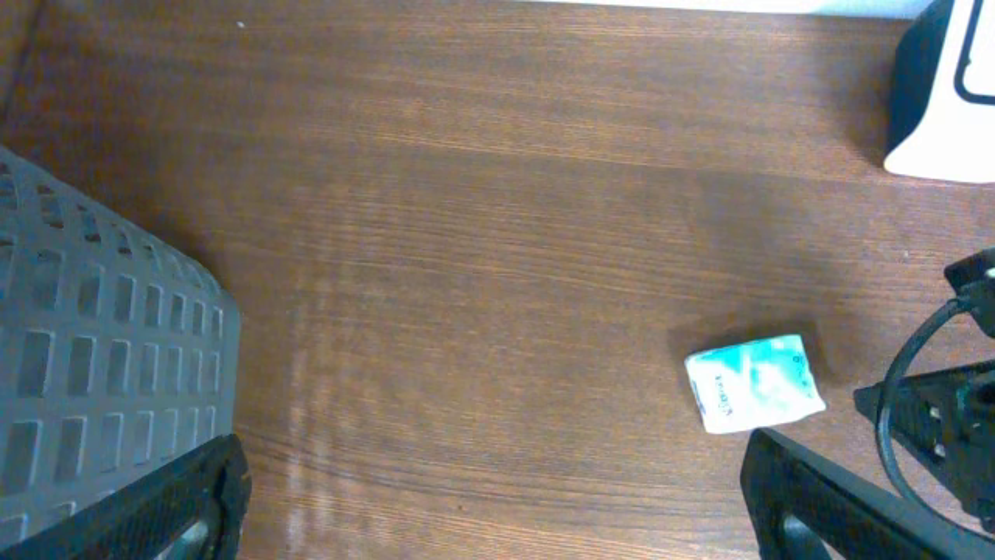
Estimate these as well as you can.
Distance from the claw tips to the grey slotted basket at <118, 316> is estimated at 257 mm.
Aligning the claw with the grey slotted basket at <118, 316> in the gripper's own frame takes 197 mm left and 58 mm down.
